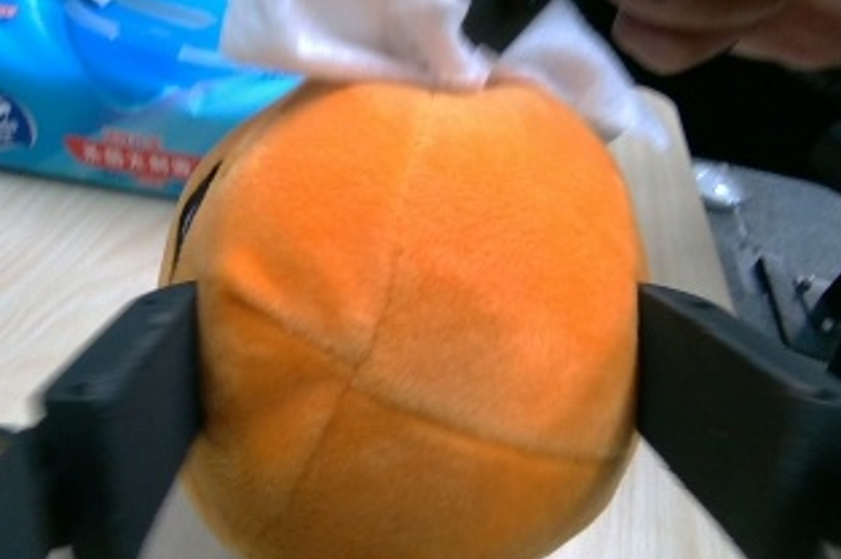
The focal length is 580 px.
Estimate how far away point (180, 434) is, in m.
0.078
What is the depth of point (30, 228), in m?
0.239
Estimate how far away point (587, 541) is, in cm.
16.5
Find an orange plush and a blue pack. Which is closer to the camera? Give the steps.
Orange plush: at (405, 242), depth ≈ 7.6 cm
Blue pack: at (87, 92), depth ≈ 22.4 cm
Depths: 7.6 < 22.4
Answer: orange plush
